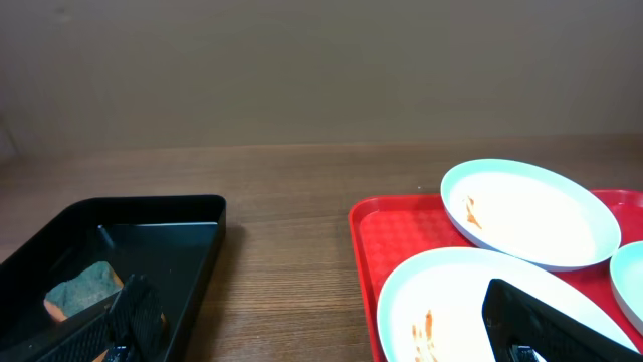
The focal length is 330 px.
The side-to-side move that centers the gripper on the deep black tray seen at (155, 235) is one hundred ninety-six millimetres left.
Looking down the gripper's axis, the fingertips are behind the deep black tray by two hundred forty-four millimetres.
